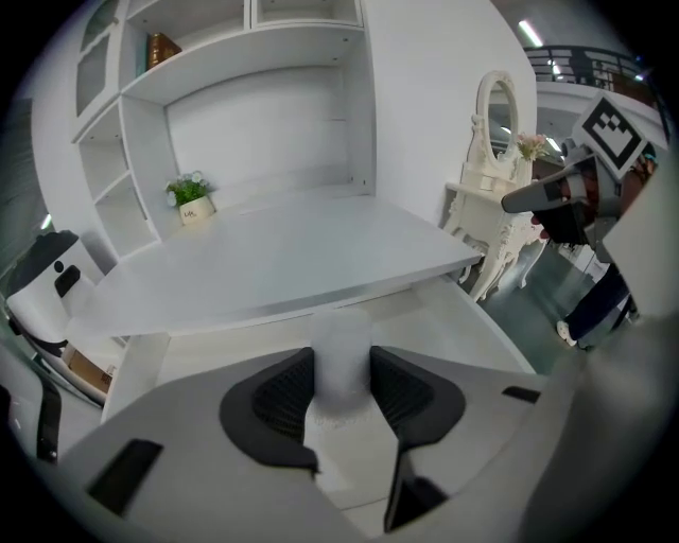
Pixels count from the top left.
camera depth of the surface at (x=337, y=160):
57.4 centimeters
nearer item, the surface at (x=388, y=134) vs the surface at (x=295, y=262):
the surface at (x=295, y=262)
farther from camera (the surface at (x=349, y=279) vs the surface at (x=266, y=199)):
the surface at (x=266, y=199)
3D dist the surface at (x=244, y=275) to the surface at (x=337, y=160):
60.7 centimeters
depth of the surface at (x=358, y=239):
23.7 centimeters
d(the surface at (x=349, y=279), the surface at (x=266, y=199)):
50.5 centimeters
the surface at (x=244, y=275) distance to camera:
18.5 centimeters
